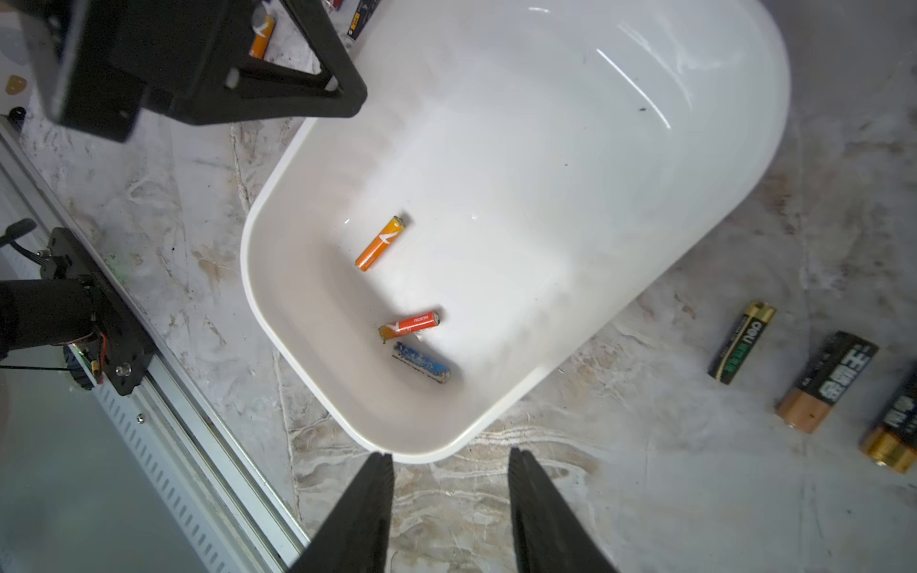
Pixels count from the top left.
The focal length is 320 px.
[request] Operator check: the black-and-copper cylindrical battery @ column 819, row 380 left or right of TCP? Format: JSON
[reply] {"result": "right"}
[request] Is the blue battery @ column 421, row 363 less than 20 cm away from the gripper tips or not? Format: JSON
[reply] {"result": true}
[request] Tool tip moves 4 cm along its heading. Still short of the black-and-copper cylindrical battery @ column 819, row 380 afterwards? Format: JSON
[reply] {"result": true}
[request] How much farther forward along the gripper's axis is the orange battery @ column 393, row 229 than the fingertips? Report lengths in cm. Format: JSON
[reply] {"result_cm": 15.0}
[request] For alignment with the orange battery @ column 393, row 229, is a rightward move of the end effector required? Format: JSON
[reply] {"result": false}
